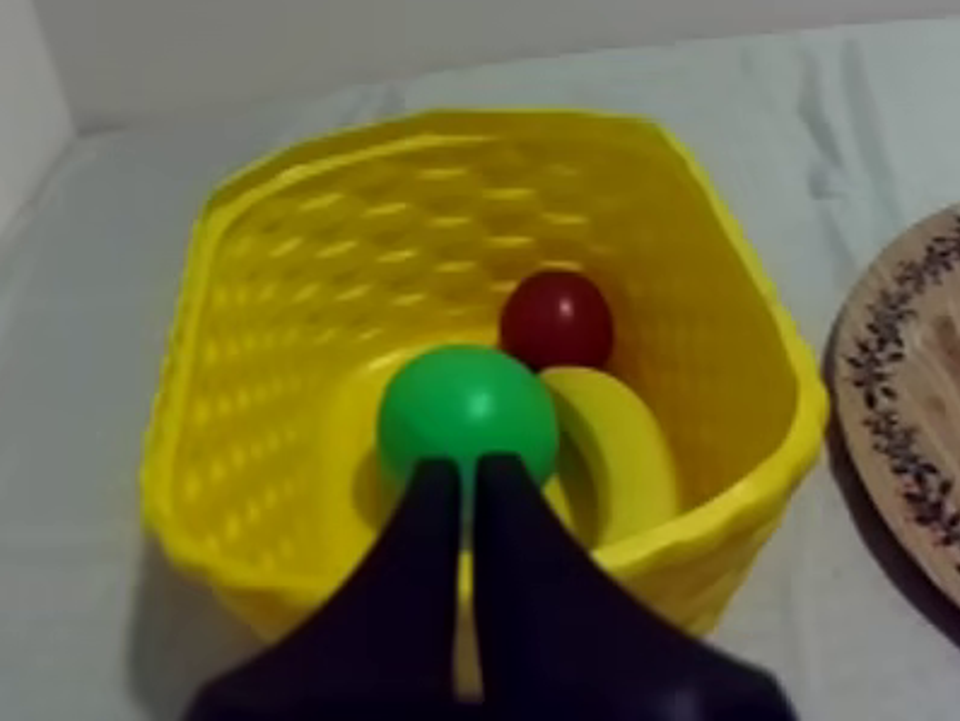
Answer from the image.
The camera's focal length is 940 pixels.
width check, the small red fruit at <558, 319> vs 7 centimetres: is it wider no
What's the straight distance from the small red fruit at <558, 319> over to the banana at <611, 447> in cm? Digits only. 7.3
